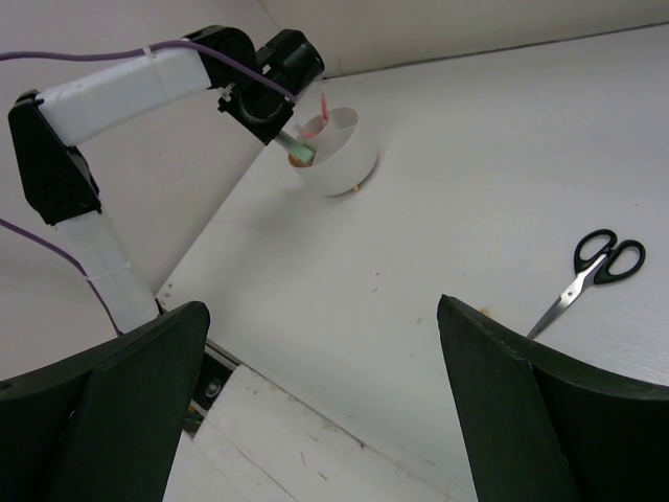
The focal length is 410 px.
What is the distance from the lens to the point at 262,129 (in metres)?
0.585

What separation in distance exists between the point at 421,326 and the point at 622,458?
47.0 centimetres

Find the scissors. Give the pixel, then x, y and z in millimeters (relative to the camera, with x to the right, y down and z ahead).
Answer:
(591,274), at (272, 22, 437)

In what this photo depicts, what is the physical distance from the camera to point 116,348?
97mm

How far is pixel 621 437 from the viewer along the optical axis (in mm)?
53

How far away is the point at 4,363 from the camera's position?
2.499 ft

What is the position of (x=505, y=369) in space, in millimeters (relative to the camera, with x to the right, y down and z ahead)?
(37, 25, 90)

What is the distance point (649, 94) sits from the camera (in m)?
0.533

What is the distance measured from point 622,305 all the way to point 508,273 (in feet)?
0.394

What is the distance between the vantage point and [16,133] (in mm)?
429

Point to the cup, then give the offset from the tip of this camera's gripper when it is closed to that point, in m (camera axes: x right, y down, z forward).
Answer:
(340, 157), offset (0.011, -0.178, 0.530)

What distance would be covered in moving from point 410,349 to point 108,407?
45.3 centimetres

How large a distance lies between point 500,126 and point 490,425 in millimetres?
635

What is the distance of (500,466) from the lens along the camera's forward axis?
0.093 metres

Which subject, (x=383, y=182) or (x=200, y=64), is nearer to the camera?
(x=200, y=64)

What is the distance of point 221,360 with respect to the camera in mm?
675

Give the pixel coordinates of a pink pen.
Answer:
(324, 105)

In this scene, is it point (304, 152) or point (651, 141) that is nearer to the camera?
point (651, 141)

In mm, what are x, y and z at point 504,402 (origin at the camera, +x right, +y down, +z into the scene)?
(37, 33, 90)

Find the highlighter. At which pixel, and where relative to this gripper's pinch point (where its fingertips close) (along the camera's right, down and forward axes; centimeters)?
(300, 152), offset (-5.7, -19.5, 56.4)

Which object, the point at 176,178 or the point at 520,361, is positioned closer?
the point at 520,361
